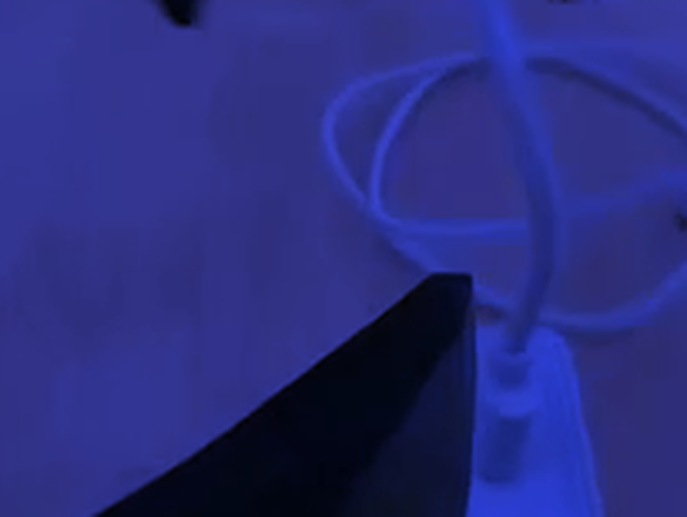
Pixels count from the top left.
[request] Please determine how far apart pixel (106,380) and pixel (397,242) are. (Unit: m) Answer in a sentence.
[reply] It's about 0.077 meters.
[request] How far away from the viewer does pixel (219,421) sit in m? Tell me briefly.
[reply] 0.256 meters, roughly.
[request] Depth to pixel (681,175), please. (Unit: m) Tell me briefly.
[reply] 0.299 meters.
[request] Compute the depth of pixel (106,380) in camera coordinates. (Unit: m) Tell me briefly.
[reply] 0.264 meters, roughly.
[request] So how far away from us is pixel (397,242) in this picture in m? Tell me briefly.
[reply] Roughly 0.287 meters from the viewpoint.
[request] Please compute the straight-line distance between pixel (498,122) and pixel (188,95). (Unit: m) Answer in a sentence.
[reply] It's about 0.090 meters.
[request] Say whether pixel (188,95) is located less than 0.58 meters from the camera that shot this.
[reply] Yes
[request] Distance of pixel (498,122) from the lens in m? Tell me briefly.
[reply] Roughly 0.315 meters.
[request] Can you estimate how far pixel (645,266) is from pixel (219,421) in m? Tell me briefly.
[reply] About 0.112 meters apart.
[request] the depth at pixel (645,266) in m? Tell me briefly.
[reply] Roughly 0.279 meters.
